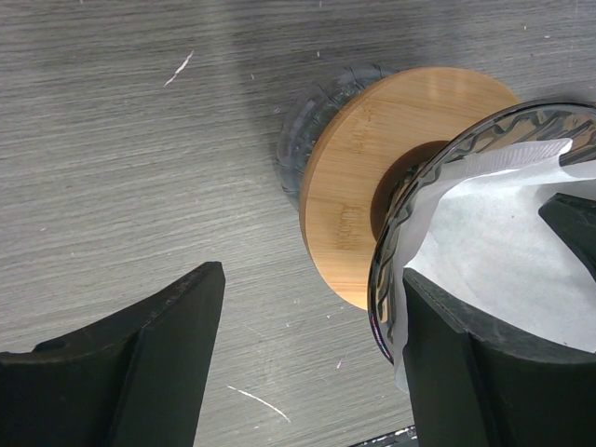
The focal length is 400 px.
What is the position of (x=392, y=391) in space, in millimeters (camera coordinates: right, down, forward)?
(94, 166, 393)

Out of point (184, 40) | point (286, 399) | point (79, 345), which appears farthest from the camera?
point (286, 399)

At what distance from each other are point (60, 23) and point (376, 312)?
0.698 feet

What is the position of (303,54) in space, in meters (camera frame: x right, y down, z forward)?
(0.003, -0.103, 0.245)

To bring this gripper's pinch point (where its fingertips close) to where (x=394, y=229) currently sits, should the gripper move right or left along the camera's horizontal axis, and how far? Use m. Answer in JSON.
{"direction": "right", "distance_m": 0.025}

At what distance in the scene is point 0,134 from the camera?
0.222 m

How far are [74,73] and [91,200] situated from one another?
0.240 feet

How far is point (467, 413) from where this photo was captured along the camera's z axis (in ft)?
0.257

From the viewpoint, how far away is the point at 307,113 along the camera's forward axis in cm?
23.2

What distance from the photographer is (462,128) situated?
0.171 m

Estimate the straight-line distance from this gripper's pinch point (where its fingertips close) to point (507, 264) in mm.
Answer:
81

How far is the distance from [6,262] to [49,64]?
12.2 cm

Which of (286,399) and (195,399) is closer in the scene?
(195,399)

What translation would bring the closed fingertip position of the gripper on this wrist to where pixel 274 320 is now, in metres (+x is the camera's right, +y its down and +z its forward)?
(-0.021, 0.059, 0.171)

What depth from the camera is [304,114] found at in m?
0.233

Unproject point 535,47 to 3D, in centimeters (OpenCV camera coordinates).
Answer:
(17.1, -12.7, 28.2)

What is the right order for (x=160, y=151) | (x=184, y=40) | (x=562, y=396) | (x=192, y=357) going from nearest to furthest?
(x=562, y=396)
(x=192, y=357)
(x=184, y=40)
(x=160, y=151)

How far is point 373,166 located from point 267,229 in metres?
0.133

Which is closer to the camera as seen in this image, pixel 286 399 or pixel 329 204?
pixel 329 204

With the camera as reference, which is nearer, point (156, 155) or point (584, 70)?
point (156, 155)

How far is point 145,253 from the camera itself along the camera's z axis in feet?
0.889

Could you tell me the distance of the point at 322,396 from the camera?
14.56 inches

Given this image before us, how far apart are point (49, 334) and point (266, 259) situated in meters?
0.156

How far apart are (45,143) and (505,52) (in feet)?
0.990

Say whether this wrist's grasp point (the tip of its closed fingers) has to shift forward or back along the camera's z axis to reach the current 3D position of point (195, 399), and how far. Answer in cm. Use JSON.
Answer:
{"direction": "back", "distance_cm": 3.3}

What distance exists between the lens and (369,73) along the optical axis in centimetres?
24.8

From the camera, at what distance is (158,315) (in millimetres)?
94
